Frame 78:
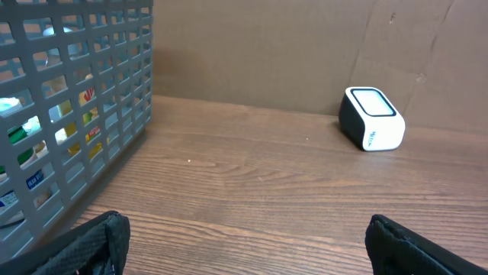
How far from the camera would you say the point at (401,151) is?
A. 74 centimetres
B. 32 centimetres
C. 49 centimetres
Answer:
C
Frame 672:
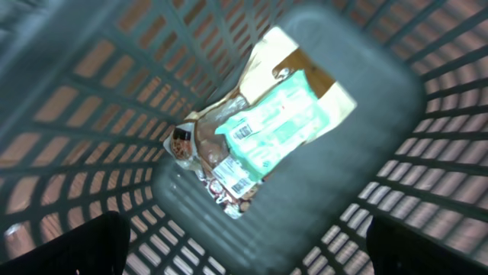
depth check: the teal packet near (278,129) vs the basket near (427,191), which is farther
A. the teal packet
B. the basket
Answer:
A
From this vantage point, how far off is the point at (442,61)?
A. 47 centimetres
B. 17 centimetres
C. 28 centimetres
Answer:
C
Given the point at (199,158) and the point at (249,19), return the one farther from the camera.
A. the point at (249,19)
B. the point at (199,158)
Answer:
B
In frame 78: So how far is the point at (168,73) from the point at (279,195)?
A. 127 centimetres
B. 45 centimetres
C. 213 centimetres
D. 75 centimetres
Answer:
B
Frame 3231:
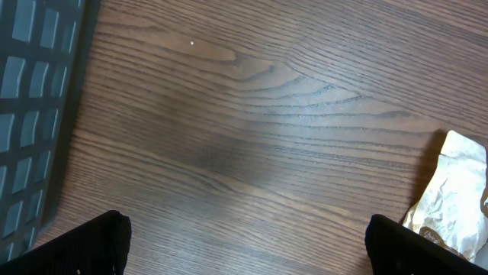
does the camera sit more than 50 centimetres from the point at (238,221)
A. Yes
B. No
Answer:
B
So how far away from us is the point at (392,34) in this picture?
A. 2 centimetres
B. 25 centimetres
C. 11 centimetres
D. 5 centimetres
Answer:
B
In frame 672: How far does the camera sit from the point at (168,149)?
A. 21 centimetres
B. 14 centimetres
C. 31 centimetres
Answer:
C
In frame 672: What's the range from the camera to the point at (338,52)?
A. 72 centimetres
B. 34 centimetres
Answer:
B
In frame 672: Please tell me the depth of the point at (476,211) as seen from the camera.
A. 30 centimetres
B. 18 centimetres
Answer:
B
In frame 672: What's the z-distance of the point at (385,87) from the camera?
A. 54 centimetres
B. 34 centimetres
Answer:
B
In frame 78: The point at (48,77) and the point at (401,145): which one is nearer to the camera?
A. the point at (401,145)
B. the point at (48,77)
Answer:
B
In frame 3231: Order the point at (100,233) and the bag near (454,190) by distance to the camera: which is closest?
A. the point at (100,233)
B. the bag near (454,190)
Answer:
A
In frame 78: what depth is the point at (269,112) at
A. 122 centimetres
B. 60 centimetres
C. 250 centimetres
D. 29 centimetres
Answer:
B
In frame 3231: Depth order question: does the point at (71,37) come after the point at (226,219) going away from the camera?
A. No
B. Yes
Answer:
A
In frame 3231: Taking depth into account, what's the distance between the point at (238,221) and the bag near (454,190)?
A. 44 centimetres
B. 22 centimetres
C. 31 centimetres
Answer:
B
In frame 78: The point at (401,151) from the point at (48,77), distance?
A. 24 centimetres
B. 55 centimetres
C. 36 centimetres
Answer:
B
